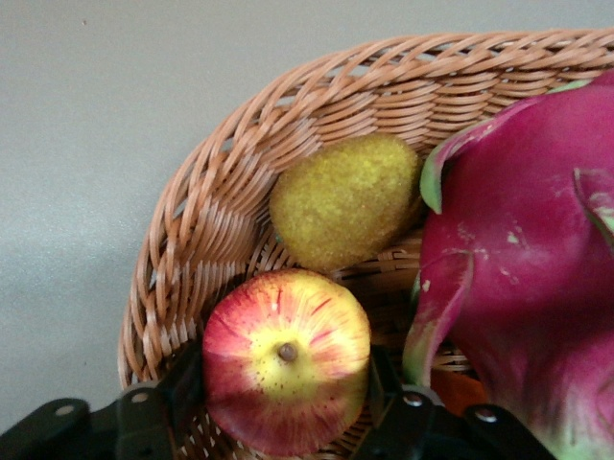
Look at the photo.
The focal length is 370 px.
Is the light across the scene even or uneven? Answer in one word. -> Uneven
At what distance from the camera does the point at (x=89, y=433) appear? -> 102 mm.
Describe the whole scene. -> A woven wicker basket sits on a plain grey surface and holds a red and yellow apple, a fuzzy yellow-green fruit and a large pink dragon fruit. Part of something orange-red shows beneath the dragon fruit. The black fingers of a gripper reach in from the bottom edge, on either side of the apple.
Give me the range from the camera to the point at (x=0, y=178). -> 192 mm.
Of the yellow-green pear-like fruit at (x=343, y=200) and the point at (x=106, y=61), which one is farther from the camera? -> The point at (x=106, y=61).
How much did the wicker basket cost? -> I can't tell the basket's price from the photo.
